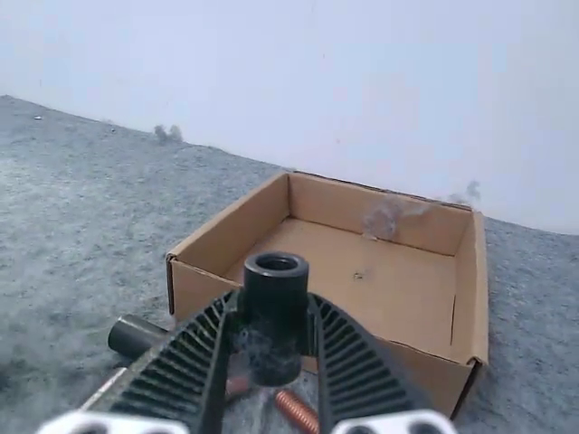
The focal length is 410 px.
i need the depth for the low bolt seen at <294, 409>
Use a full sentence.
From the lens, the low bolt seen at <294, 409> is about 7.3 in away.
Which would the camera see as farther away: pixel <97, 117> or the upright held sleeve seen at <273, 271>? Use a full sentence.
As for pixel <97, 117> and the upright held sleeve seen at <273, 271>, the farther away is pixel <97, 117>.
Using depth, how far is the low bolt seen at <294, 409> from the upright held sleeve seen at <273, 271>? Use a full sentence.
Measured point to point, the low bolt seen at <294, 409> and the upright held sleeve seen at <273, 271> are 4.0 in apart.
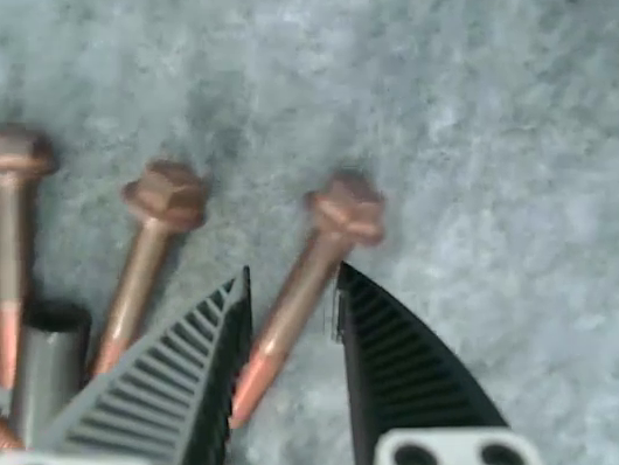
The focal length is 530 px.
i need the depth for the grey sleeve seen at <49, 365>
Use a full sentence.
From the lens, the grey sleeve seen at <49, 365> is about 5.6 in away.
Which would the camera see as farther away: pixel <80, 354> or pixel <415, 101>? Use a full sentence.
As for pixel <80, 354> and pixel <415, 101>, the farther away is pixel <80, 354>.
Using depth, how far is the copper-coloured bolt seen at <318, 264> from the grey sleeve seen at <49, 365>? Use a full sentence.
Measured point to point, the copper-coloured bolt seen at <318, 264> and the grey sleeve seen at <49, 365> are 3.1 in apart.
